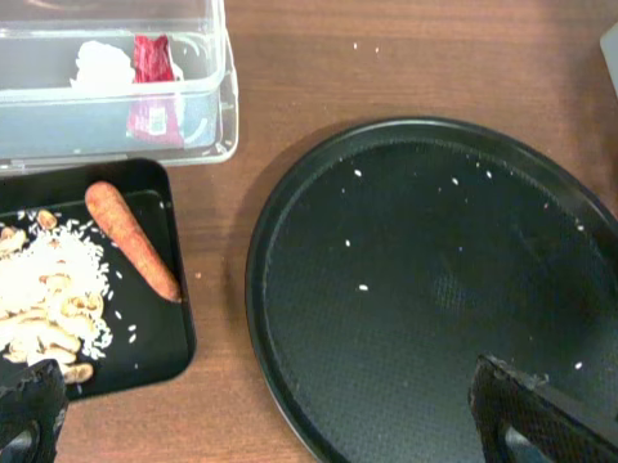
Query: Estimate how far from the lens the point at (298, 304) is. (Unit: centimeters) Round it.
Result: 36 cm
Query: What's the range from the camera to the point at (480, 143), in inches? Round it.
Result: 18 in
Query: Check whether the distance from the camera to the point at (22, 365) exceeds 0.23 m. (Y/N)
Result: Y
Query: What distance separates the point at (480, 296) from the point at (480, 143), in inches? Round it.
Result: 6 in
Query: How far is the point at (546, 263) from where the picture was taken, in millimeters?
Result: 415 mm
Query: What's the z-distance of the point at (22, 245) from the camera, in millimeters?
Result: 333 mm
